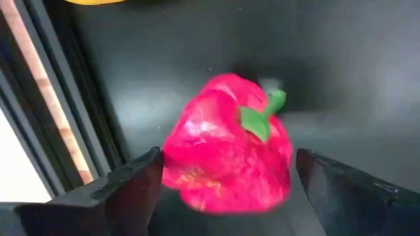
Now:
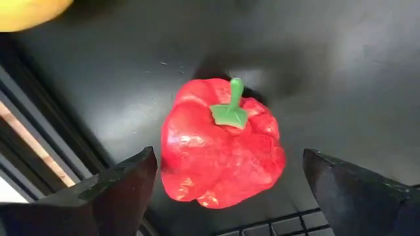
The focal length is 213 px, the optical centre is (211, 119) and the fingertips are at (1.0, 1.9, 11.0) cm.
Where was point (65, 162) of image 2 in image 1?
[83, 139]
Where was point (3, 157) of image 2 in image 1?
[27, 121]
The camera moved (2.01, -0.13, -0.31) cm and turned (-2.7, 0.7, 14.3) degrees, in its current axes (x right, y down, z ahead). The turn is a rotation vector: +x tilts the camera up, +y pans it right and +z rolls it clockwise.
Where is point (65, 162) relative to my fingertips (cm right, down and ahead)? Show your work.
In image 1: (83, 139)
Lens distortion: small
With the camera's turn undone = (83, 139) rotated by (2.7, -0.7, -14.3) degrees = (88, 160)
Parallax in x = 88 − 65 = 23 px
Pixels from centre = 88 − 211 = -123 px
Depth = (focal length × move right − pixels from centre × move ahead) ÷ parallax = (213 × 2.01 − (-123) × (-0.31)) ÷ 23 = (428.13 − 38.13) ÷ 23 = 390 ÷ 23 = 17.0 cm
Right of the camera ≈ -11.8 cm
Down from the camera ≈ 3.4 cm
From the fingertips = (right, down, depth) − fingertips = (-11.8, 3.4, 17.0) − (1.0, 1.9, 11.0) = (-12.8, 1.5, 6.0) cm
Between the fingers? no
